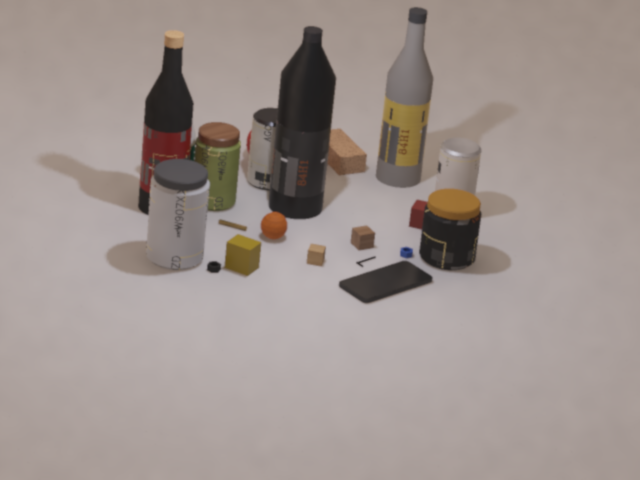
Q: Next, the distance between the block at (316, 255) and the jar at (219, 162). Report lengths in meters. Answer in JSON.
A: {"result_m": 0.23}
Q: The block at (316, 255) is less than 9.4 m from camera, true? Answer in JSON.
A: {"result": true}
Q: Where along the depth axis is the cube at (362, 237), counting from the camera in meters? Answer in JSON.
A: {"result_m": 3.96}
Q: how far away is pixel (450, 360) from the camera in this shot
Report lengths in meters. Answer in JSON.
A: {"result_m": 3.69}
Q: Which is closer to where the photo was taken from, pixel (510, 194) or pixel (388, 387)? Answer in JSON.
A: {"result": "pixel (388, 387)"}
